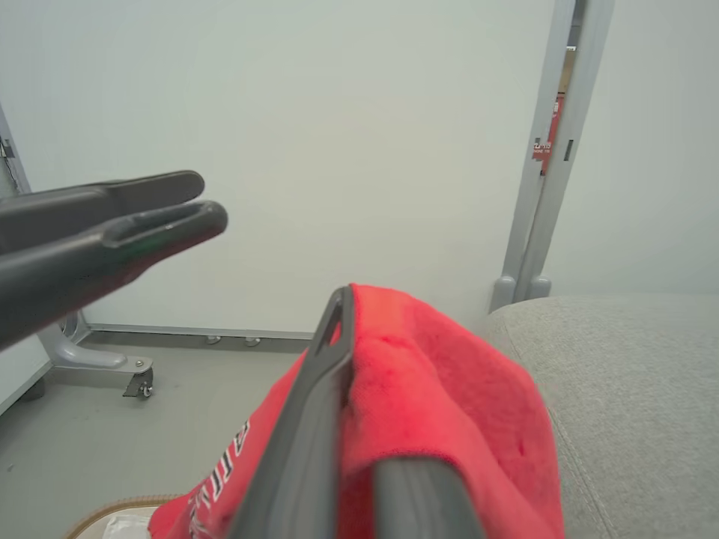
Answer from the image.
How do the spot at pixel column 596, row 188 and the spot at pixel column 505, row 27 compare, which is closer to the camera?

Looks like the spot at pixel column 505, row 27.

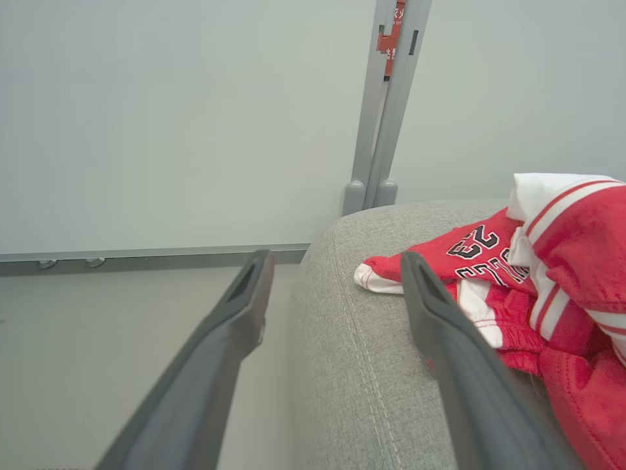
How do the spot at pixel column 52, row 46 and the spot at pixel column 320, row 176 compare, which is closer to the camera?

Looks like the spot at pixel column 52, row 46.

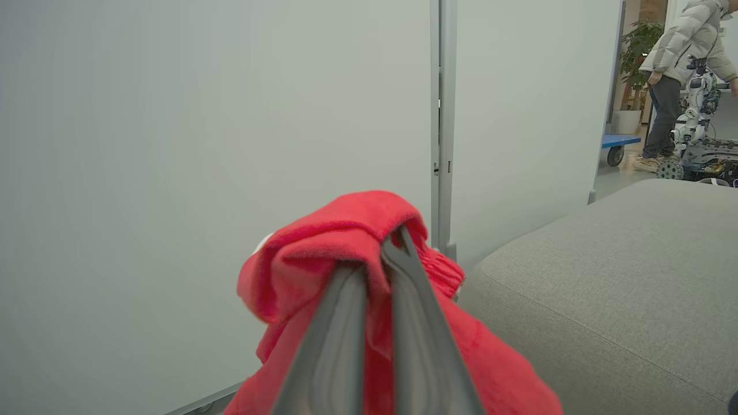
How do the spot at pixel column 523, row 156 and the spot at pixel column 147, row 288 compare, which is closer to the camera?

Looks like the spot at pixel column 147, row 288.

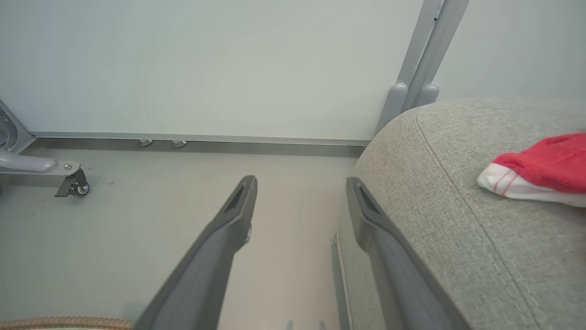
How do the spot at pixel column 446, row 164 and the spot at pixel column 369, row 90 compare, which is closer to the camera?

Looks like the spot at pixel column 446, row 164.

